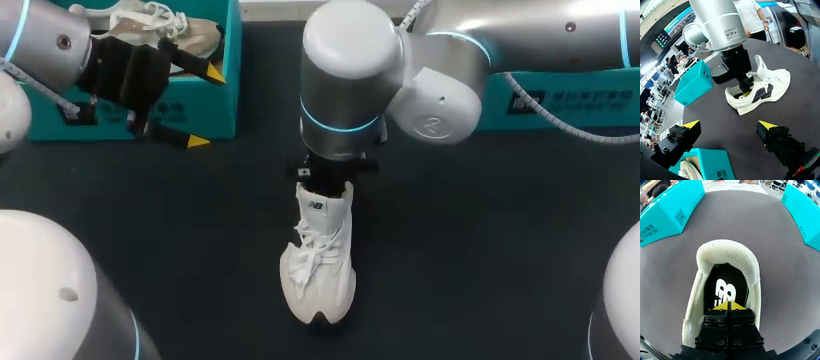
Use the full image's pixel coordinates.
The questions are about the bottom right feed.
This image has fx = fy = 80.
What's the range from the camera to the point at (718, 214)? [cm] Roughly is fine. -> 20
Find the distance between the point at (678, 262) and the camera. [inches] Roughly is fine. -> 7
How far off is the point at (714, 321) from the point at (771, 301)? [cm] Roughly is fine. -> 13
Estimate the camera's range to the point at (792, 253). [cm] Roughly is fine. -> 17
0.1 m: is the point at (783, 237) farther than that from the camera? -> Yep
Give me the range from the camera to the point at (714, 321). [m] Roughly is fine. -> 0.07
